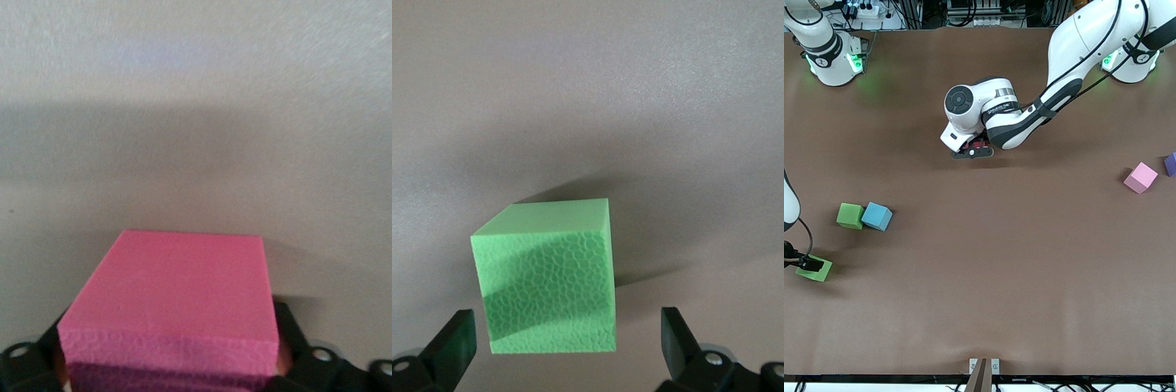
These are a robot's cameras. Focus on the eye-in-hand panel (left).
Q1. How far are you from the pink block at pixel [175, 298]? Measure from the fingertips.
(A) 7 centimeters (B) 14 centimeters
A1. A

